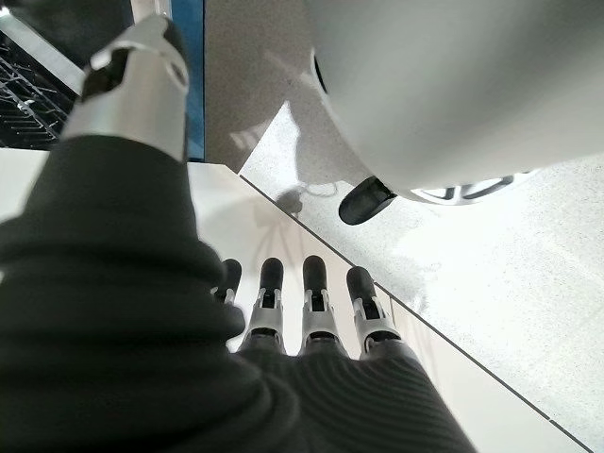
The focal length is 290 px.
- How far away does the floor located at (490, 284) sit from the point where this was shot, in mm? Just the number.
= 570
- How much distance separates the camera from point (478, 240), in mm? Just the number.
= 566
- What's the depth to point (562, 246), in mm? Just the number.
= 533
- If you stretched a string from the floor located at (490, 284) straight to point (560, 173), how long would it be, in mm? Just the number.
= 227
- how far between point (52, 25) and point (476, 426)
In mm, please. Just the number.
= 844
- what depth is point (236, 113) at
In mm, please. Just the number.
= 662
